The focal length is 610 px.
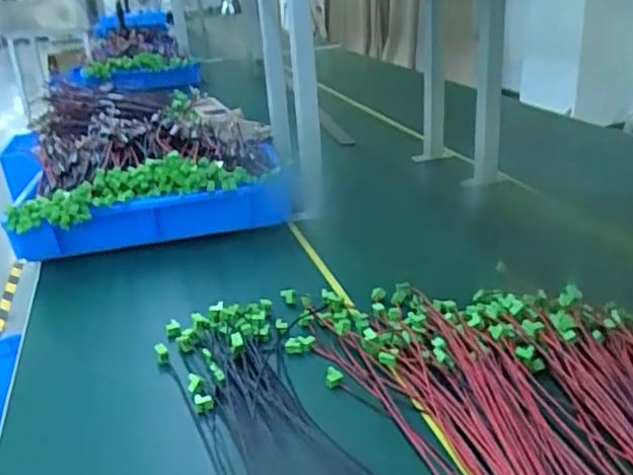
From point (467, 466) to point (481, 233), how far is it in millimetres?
1003

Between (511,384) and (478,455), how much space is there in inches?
3.83

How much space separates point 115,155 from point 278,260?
0.40m

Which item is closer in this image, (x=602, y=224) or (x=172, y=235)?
(x=172, y=235)

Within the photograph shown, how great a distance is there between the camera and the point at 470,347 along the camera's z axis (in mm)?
638

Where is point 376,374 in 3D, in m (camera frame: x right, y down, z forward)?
(0.063, 0.142, 0.638)

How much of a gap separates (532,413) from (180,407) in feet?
1.14

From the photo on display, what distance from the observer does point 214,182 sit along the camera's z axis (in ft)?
3.19

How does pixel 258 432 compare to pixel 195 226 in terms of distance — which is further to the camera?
pixel 195 226

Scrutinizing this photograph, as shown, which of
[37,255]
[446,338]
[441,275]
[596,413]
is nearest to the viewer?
[596,413]

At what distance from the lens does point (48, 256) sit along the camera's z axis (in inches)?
38.82

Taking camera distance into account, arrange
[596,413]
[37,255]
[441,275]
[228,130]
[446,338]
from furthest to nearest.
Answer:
[441,275] > [228,130] > [37,255] > [446,338] > [596,413]

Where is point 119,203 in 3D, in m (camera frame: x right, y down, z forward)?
(-0.307, -0.053, 0.946)

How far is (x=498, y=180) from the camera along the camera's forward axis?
4.173 feet

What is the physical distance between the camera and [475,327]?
66.8 cm

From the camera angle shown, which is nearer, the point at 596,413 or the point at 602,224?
the point at 596,413

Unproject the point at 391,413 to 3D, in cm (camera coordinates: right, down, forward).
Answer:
(7.2, 17.1, 59.4)

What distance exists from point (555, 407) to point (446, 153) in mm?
899

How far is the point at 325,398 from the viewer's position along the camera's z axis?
62.5cm

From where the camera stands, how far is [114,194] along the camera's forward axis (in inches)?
37.38

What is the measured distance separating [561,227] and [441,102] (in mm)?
430

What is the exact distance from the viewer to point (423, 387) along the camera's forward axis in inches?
23.84

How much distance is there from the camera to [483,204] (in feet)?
4.48
